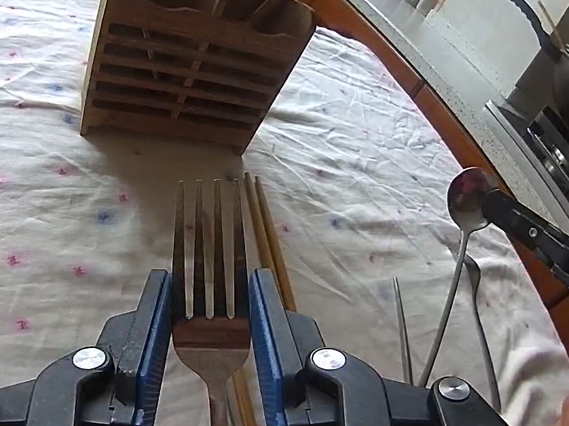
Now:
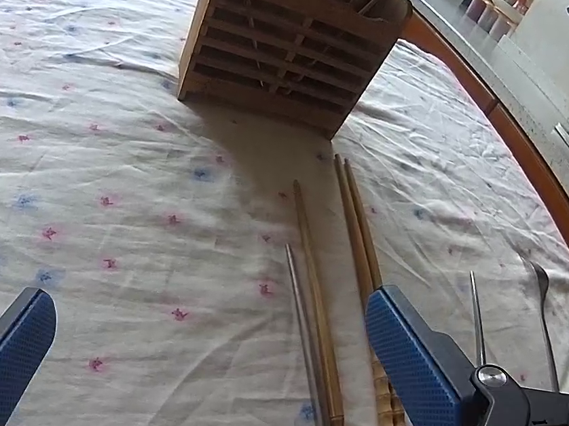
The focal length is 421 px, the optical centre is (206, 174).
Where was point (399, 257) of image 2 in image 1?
[315, 275]
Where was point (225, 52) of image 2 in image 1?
[122, 85]
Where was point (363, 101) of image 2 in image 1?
[276, 106]
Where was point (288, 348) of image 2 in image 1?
[201, 387]
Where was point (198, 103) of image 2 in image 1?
[101, 136]
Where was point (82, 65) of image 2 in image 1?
out of view
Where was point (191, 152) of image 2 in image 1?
[93, 195]
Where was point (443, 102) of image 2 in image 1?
[365, 92]
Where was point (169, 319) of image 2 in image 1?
hidden
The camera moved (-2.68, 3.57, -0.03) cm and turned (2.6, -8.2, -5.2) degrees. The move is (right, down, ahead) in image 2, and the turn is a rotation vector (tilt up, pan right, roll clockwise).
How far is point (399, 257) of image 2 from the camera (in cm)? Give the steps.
In image 1: (315, 275)
Lens distortion: too large to triangulate
Estimated depth ≈ 27.8 cm
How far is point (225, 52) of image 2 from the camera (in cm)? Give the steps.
In image 1: (122, 85)
Lens distortion: small
Without the rotation = (122, 85) rotated by (-2.6, 8.2, 5.2) degrees = (191, 102)
Disparity in y = 102 - 52 = 50 px
Pixels from centre = 102 - 174 = -72 px
Depth = (focal length × move down - pixels from centre × move ahead) / disparity = (421 × 3.57 - (-72) × (-0.03)) / 50 = (1502.97 - 2.16) / 50 = 1500.81 / 50 = 30.0 cm
